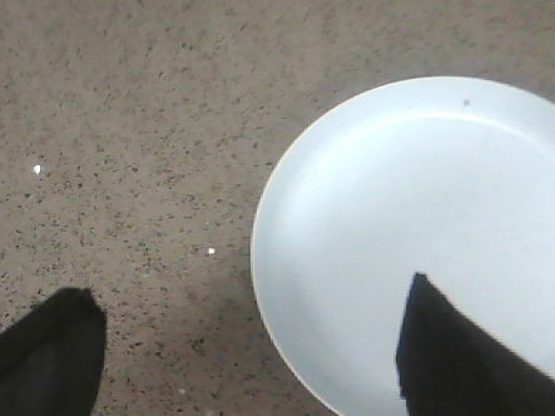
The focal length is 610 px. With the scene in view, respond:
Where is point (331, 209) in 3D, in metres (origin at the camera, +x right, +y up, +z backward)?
(0.028, -0.001, -0.321)

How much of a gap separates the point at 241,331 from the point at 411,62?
17.8 centimetres

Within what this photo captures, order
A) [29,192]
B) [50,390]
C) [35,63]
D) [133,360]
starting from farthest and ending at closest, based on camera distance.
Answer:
[35,63]
[29,192]
[133,360]
[50,390]

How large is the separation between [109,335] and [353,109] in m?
0.17

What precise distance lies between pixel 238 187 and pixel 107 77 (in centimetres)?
11.3

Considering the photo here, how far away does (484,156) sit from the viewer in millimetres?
323

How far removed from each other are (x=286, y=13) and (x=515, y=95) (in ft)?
0.46

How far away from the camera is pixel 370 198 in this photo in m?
0.32

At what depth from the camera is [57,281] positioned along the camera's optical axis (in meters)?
0.33

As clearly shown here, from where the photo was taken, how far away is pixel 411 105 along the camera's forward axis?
328 mm

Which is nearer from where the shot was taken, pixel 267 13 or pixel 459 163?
pixel 459 163

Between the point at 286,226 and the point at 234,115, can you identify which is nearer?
the point at 286,226

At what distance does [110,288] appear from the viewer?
0.32 metres

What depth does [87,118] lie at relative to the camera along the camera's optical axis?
1.188 ft

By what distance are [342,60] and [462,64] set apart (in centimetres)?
6.6

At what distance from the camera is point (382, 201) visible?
320 millimetres

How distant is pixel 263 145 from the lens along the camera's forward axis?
34.3cm

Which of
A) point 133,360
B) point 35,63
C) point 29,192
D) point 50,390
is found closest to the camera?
point 50,390

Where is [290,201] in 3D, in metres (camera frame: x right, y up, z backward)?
(0.006, 0.004, -0.317)

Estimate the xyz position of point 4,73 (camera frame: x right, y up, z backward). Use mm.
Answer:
(-171, 85, -379)

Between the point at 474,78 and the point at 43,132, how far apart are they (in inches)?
9.66

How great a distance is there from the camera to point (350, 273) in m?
0.31
